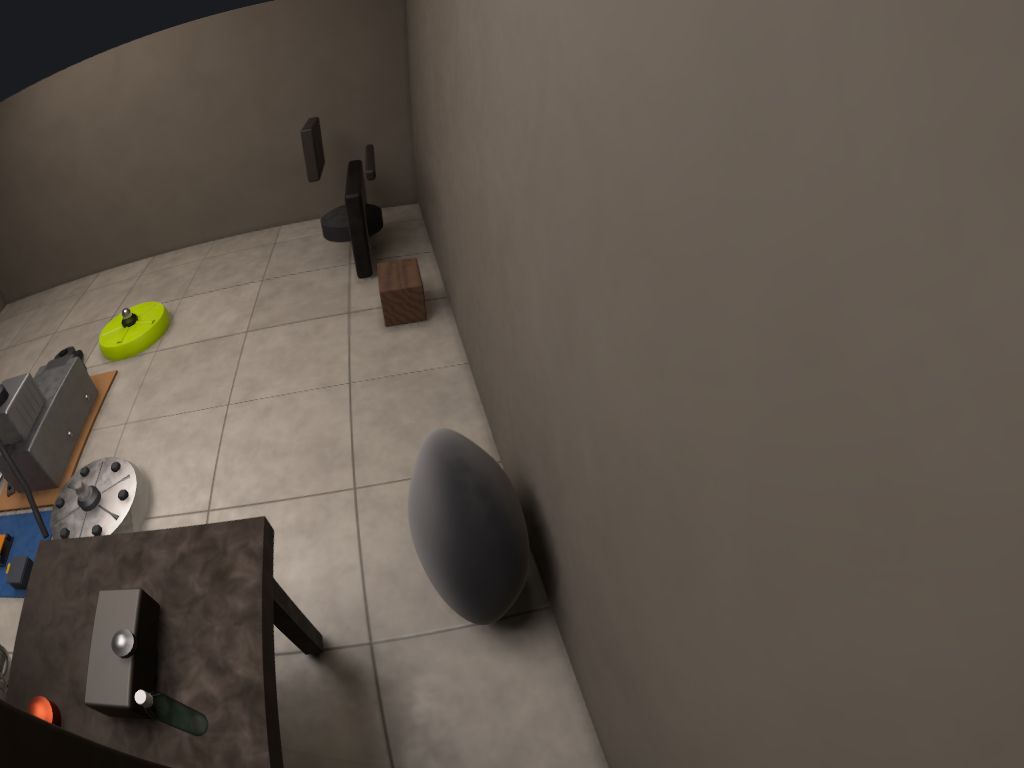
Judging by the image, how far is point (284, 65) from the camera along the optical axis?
277.3 centimetres

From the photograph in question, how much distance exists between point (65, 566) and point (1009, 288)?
152.3cm

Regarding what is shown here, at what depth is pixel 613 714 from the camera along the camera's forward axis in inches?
36.24

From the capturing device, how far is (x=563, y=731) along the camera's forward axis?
109.8 centimetres

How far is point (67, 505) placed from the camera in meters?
1.41

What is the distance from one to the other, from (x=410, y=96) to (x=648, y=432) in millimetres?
3535

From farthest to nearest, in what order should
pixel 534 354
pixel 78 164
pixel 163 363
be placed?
pixel 78 164 → pixel 163 363 → pixel 534 354

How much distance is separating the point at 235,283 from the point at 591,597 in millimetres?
2980

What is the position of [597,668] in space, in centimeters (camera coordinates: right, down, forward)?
(19.6, 65.4, 99.6)

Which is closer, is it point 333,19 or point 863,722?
point 863,722

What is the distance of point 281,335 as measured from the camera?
2426mm

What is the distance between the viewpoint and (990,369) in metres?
0.18

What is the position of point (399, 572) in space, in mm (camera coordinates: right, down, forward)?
(-358, 600, 1469)

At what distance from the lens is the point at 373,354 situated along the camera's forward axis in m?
2.30

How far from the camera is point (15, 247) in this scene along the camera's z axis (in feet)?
8.84

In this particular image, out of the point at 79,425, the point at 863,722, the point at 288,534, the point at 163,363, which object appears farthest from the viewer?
the point at 163,363

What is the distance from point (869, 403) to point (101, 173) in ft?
15.08

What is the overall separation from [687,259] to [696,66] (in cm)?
19.1

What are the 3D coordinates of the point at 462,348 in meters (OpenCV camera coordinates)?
(-0.235, -0.169, 2.341)

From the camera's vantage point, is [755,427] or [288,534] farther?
[288,534]

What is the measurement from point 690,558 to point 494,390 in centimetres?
119.8

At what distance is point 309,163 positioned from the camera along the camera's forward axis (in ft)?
8.60

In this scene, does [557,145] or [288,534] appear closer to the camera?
[557,145]
